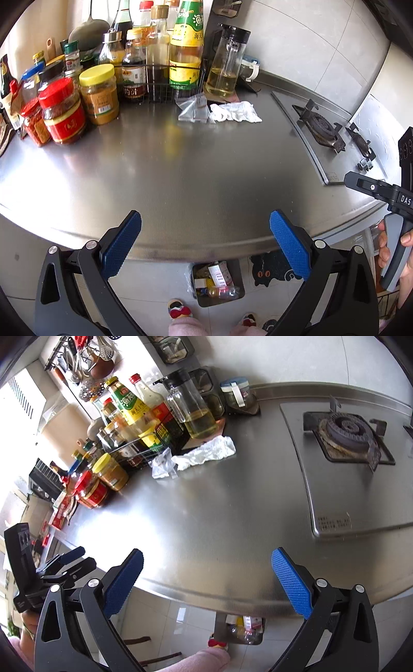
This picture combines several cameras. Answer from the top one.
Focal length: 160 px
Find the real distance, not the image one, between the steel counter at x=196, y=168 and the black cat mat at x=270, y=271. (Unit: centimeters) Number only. 106.5
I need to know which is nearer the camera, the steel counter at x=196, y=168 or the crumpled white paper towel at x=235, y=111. steel counter
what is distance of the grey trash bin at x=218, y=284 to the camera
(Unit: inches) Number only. 21.9
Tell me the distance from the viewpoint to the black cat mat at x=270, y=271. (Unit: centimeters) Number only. 86.8
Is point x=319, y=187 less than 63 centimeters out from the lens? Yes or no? yes
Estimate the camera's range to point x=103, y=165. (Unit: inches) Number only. 8.5
